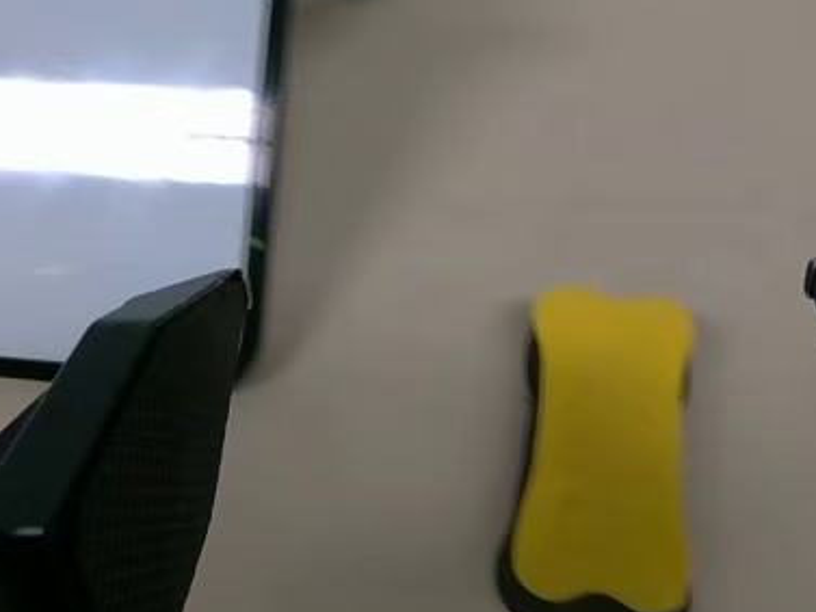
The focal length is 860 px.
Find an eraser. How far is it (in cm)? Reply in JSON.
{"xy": [602, 453], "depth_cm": 18.0}
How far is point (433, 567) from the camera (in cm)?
17.6
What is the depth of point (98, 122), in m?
0.208
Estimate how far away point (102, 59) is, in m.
0.211
